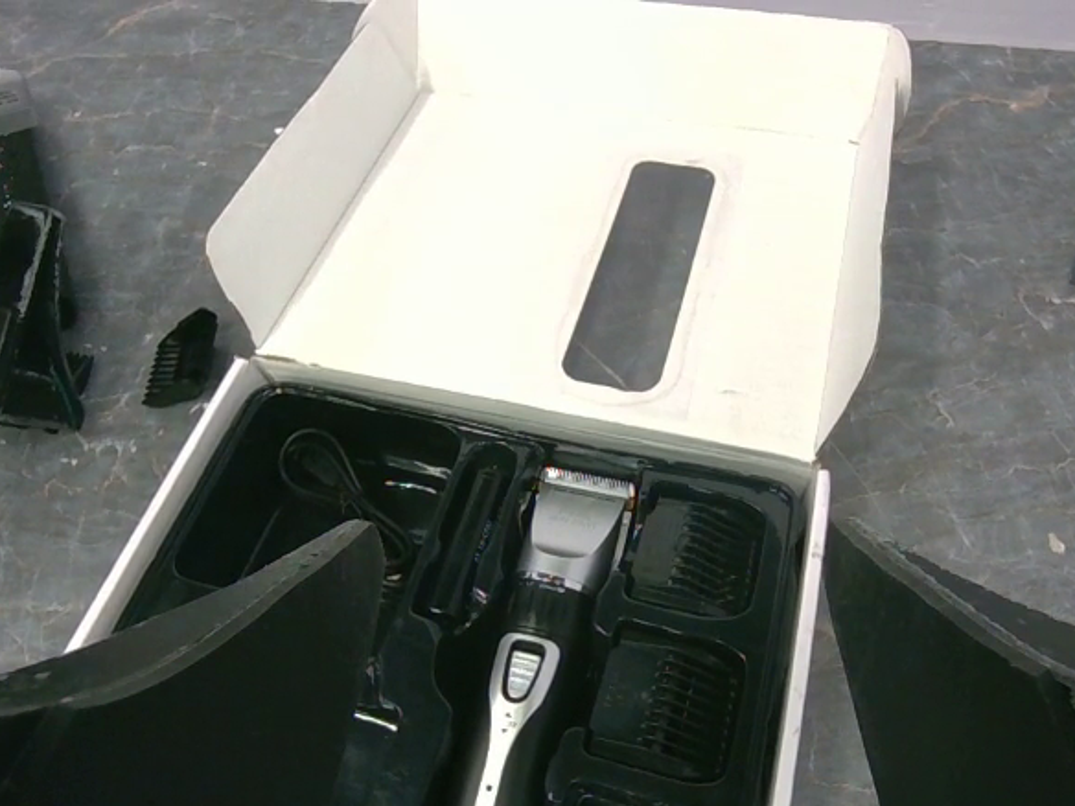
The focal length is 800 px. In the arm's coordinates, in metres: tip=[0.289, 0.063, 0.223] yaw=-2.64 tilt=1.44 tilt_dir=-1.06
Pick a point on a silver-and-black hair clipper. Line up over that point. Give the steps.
Silver-and-black hair clipper: at (582, 510)
Where the gripper would land: (632, 730)
Offset right in the picture ≈ -0.020 m
Offset up in the picture ≈ 0.093 m
Picture right, in the arm's axes = (cos(yaw), sin(yaw)) = (cos(-2.64), sin(-2.64)) = (-0.877, -0.481)
Picture up, in the arm's axes = (-sin(yaw), cos(yaw)) = (0.481, -0.877)
Move = offset right × picture right + offset up × picture up = -0.020 × (-0.877, -0.481) + 0.093 × (0.481, -0.877) = (0.062, -0.072) m
Target = tip + move = (0.289, 0.063) + (0.062, -0.072) = (0.351, -0.009) m
Distance to move = √(0.062² + (-0.072)²) = 0.095 m
Lined up to begin with (within 0.02 m)? 0.095 ≥ 0.02, so no
